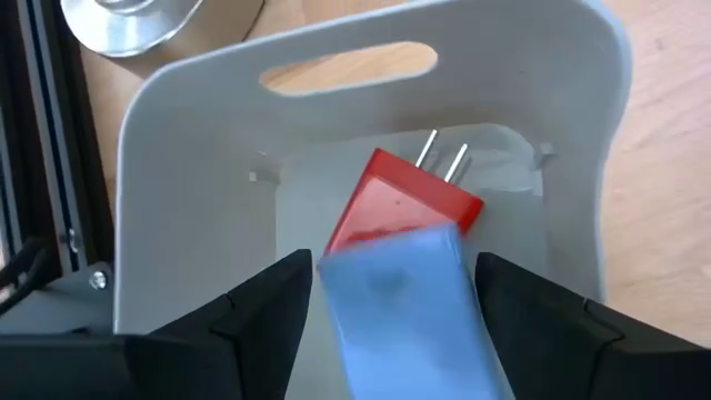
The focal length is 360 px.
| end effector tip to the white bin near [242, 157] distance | 87 mm. |
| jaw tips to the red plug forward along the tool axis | 26 mm. |
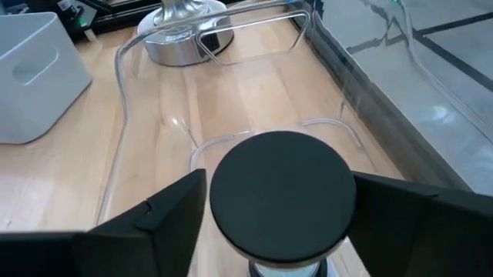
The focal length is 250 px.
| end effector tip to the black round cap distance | 31 mm. |
